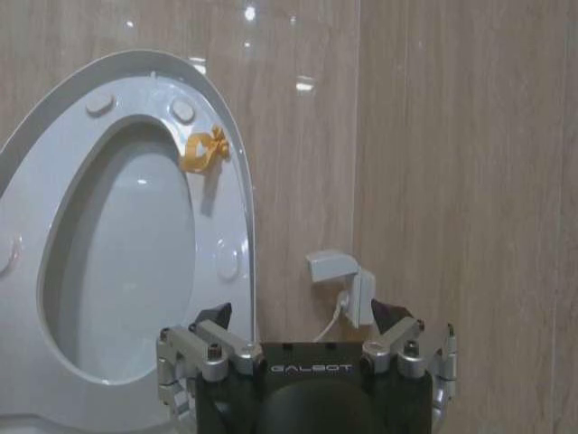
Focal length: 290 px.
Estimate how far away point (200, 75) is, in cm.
51.7
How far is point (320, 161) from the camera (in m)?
0.788
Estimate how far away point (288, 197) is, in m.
0.767
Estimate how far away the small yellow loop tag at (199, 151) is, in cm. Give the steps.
True size: about 7.3 cm
Endpoints: (180, 160), (226, 140)
Apparent size = sqrt((226 - 180)^2 + (160 - 140)^2) = 50 px
Distance from the camera = focal length * true size / apparent size = 290 * 7.3 / 50 = 42.3 cm
